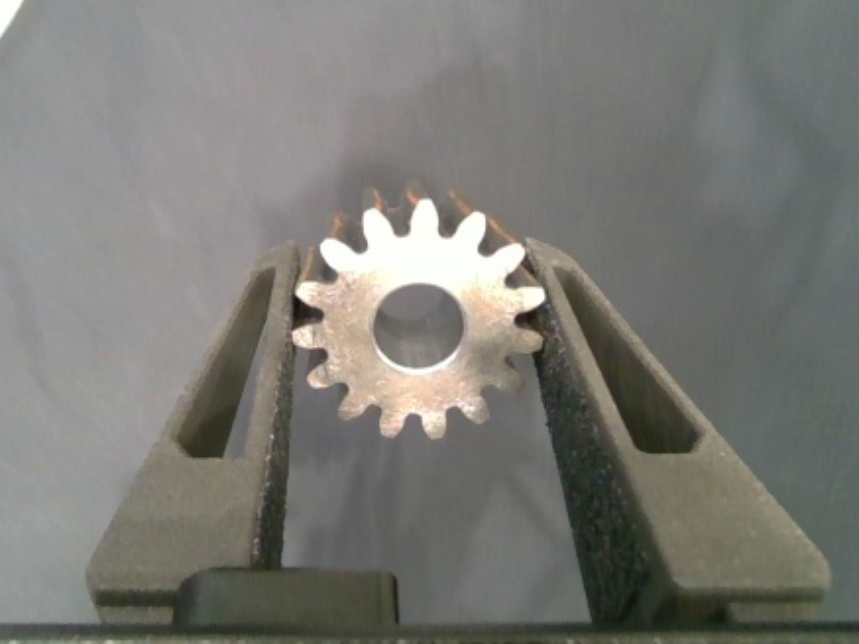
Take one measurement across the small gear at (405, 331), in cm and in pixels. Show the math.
Physical span ≈ 3.9 cm
Edges: (341, 414), (488, 225)
Span in the image = √((488 − 341)² + (414 − 225)²) = 239 px
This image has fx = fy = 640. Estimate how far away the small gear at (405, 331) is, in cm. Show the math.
Depth = focal length × physical span / span in the image = 640 × 3.9 / 239 = 10.4 cm
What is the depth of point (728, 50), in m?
0.206
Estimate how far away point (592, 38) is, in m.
0.206
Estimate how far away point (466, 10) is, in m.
0.206
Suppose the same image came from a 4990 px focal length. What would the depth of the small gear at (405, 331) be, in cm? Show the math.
Depth = focal length × physical span / span in the image = 4990 × 3.9 / 239 = 81.4 cm
